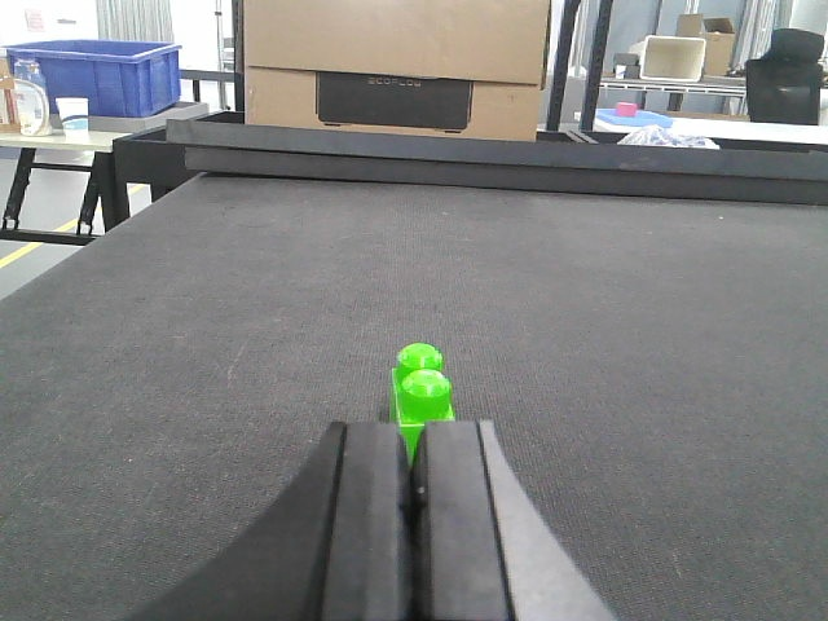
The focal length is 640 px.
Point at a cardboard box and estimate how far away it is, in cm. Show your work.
Location: (395, 66)
Edge pixels: (246, 70), (544, 70)
Apparent size = 544 − 246 = 298 px
Real size ≈ 43.1 cm
Distance from the camera = focal length × real size ÷ apparent size = 640 × 43.1 ÷ 298 = 92.6 cm
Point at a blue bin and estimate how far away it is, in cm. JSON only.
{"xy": [97, 73], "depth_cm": 132.7}
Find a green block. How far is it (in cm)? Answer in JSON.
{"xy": [423, 386], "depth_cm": 35.1}
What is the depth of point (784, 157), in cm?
102.4
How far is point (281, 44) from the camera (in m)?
0.908
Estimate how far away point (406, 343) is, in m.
0.505
